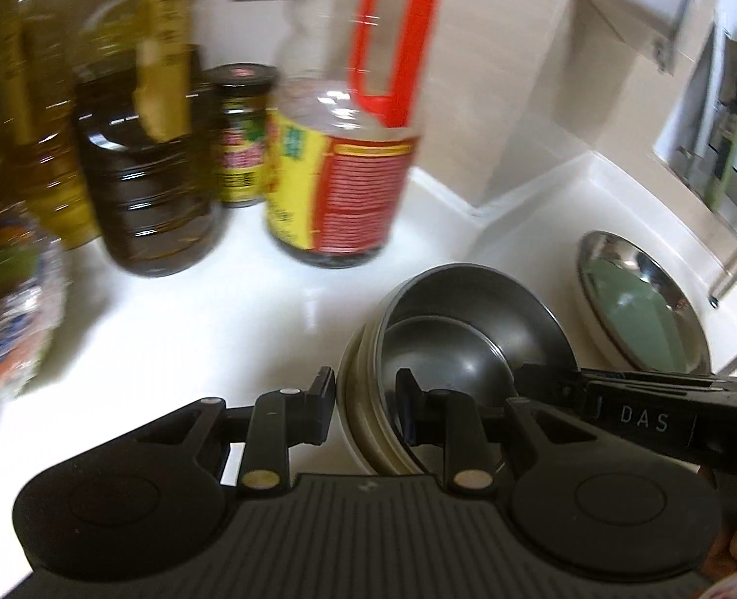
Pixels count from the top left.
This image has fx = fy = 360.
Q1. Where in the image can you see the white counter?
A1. (182, 348)

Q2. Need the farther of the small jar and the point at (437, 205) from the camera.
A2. the point at (437, 205)

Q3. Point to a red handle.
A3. (399, 111)

